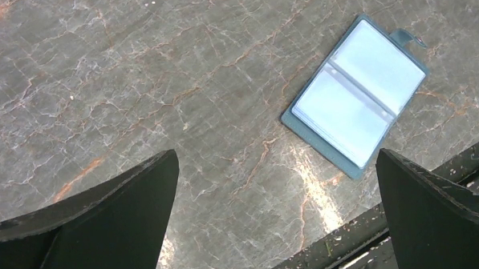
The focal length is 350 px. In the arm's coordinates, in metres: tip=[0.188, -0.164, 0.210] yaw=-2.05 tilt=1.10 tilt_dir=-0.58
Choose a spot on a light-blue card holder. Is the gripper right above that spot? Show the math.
Light-blue card holder: pixel (343, 112)
Spot straight below the gripper: (238, 176)
Error right in the image ~ 0.108 m
Error up in the image ~ 0.066 m
Image right, in the arm's axes = (cos(yaw), sin(yaw)) = (cos(-2.05), sin(-2.05)) = (-0.461, -0.887)
Image up, in the arm's axes = (-sin(yaw), cos(yaw)) = (0.887, -0.461)
Move = error right * image right + error up * image up = 0.108 * (-0.461, -0.887) + 0.066 * (0.887, -0.461) = (0.009, -0.126) m
New position = tip + move = (0.188, -0.164) + (0.009, -0.126) = (0.197, -0.290) m
Distance to move = sqrt(0.009**2 + (-0.126)**2) = 0.126 m
Lined up (within 0.02 m)? 0.126 >= 0.02, so no
